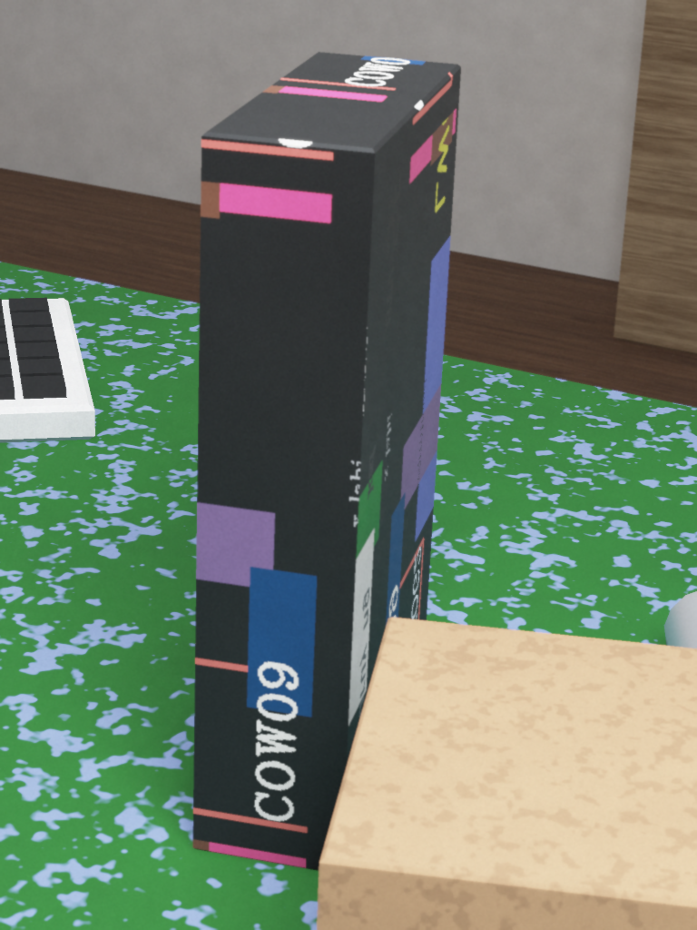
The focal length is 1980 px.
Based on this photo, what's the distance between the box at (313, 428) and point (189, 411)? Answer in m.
0.330
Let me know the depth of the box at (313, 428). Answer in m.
0.441
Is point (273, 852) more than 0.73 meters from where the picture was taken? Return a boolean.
False
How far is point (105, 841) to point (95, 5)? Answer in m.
3.312
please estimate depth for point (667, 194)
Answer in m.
2.942
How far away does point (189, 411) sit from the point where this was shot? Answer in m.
0.767
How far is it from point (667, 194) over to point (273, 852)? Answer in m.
2.554
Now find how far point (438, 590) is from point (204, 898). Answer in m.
0.182
